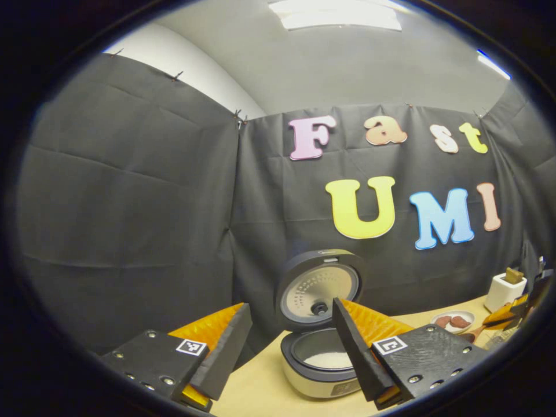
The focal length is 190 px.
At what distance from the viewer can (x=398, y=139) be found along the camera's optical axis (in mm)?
838

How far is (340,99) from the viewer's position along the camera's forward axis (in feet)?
8.688

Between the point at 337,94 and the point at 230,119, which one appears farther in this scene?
the point at 337,94

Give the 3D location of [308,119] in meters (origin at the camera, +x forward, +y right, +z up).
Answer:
(1.079, 0.191, 0.673)

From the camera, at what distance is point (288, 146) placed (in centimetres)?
106.7

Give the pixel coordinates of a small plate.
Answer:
(453, 321)

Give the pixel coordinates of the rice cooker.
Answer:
(320, 370)

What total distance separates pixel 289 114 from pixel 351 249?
1069 mm

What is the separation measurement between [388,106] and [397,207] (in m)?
0.817

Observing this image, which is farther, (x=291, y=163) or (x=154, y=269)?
(x=291, y=163)

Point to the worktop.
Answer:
[262, 388]

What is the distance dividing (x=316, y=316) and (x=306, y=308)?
44 mm

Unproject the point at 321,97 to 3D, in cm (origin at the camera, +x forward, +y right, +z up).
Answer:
(270.3, 73.4, 229.0)

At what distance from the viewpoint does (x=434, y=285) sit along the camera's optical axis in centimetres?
60.5

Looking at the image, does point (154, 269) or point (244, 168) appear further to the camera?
point (244, 168)

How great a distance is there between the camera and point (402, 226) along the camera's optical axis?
0.740m

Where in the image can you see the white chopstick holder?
(504, 291)

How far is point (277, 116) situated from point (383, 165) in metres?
0.819

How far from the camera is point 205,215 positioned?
88.4 centimetres

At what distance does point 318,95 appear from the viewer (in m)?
2.676

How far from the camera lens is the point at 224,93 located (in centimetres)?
224.3
